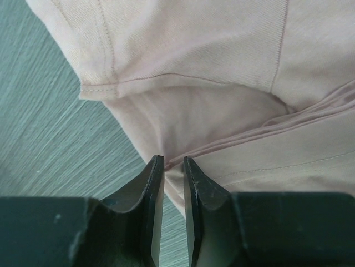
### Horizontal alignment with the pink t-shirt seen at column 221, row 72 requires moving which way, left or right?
right

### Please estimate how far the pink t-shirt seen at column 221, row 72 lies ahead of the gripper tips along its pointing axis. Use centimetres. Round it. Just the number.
2

